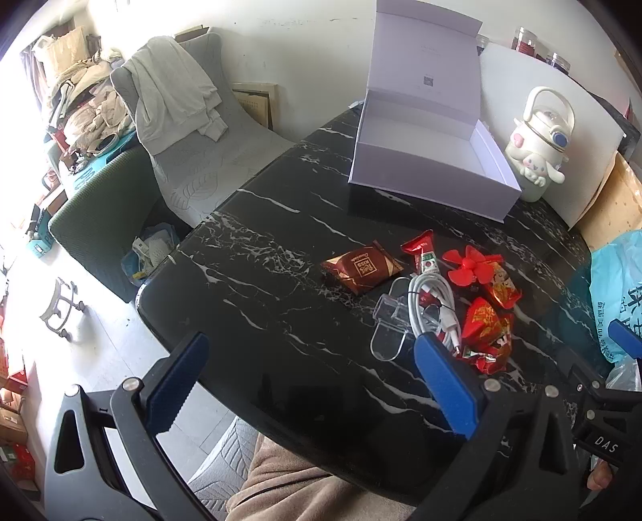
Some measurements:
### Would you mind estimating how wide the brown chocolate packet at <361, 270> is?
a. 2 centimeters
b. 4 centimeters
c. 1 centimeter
b. 4 centimeters

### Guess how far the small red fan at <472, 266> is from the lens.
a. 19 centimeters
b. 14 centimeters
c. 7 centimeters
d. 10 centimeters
a. 19 centimeters

